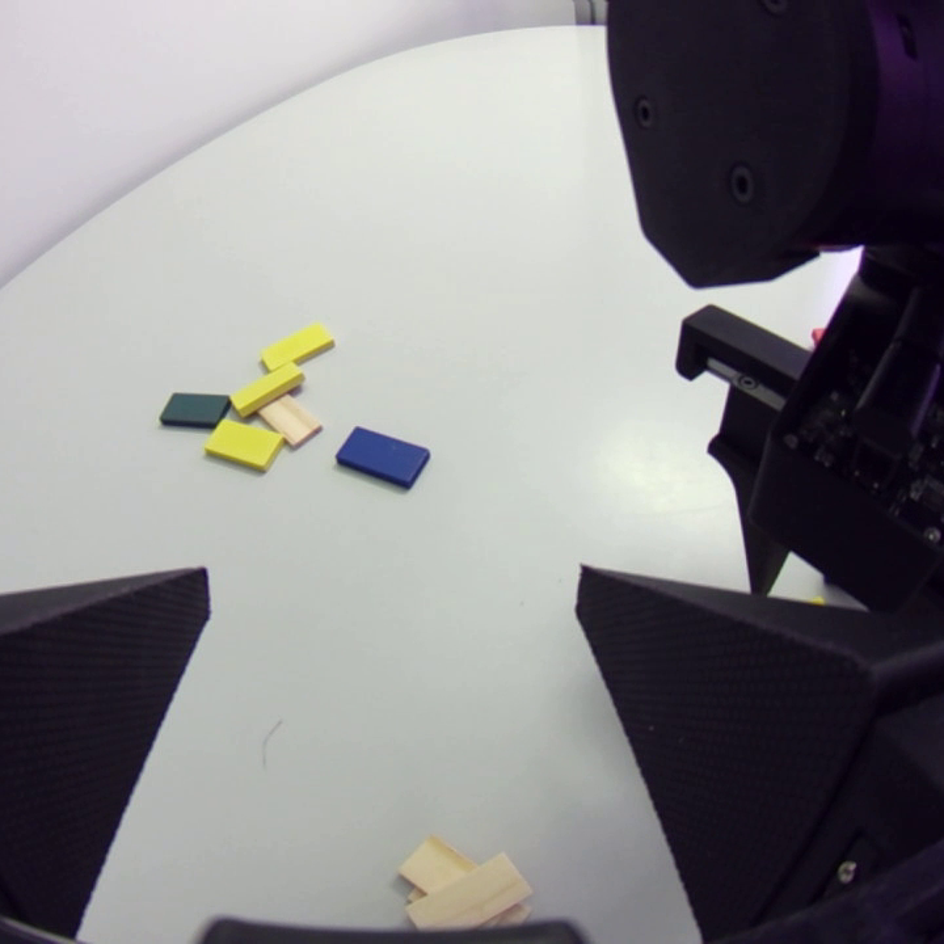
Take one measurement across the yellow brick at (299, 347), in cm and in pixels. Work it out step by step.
Actual size ≈ 4.3 cm
Edge pixels: (263, 365), (328, 333)
Size in pixels = √((328 - 263)² + (365 - 333)²) = 72 px
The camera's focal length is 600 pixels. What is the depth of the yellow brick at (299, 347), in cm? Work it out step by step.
Depth = focal length · actual size / size in pixels = 600 · 4.3 / 72 = 35.8 cm
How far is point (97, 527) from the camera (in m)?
0.296
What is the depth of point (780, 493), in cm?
9.6
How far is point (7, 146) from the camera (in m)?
0.480
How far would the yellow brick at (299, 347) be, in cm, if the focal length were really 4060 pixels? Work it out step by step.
Depth = focal length · actual size / size in pixels = 4060 · 4.3 / 72 = 242.5 cm
